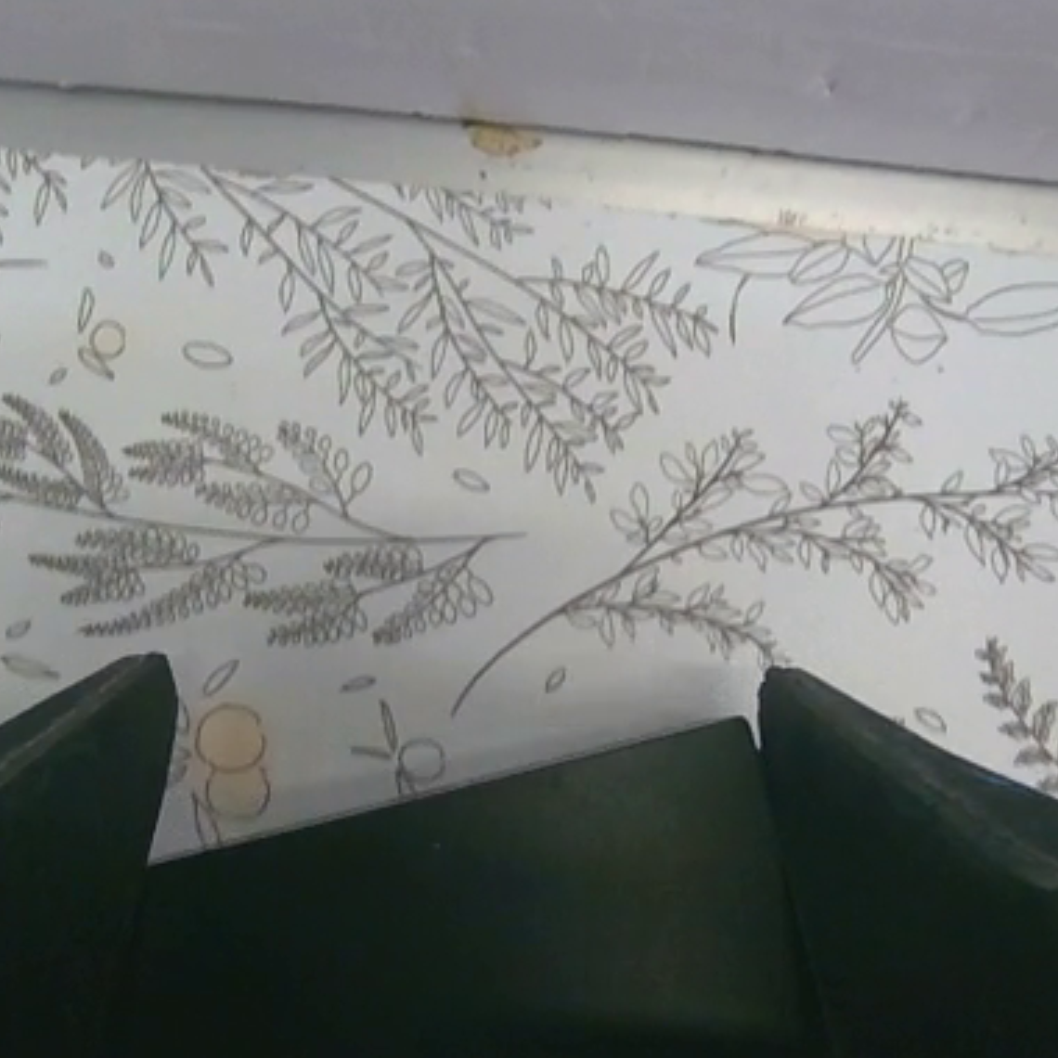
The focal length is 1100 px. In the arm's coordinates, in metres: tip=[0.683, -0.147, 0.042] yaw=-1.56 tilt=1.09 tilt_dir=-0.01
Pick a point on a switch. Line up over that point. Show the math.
Switch: pixel (466, 939)
Where the gripper would land: (461, 701)
Error right in the image ≈ 0.001 m
Error up in the image ≈ -0.032 m
Image right, in the arm's axes = (cos(yaw), sin(yaw)) = (cos(-1.56), sin(-1.56)) = (0.011, -1.000)
Image up, in the arm's axes = (-sin(yaw), cos(yaw)) = (1.000, 0.011)
Move = error right × image right + error up × image up = 0.001 × (0.011, -1.000) + (-0.032) × (1.000, 0.011) = (-0.032, -0.001) m
New position = tip + move = (0.683, -0.147) + (-0.032, -0.001) = (0.651, -0.148) m
Distance to move = √((-0.032)² + (-0.001)²) = 0.032 m
Already lined up (within 0.02 m)? 0.032 ≥ 0.02, so no
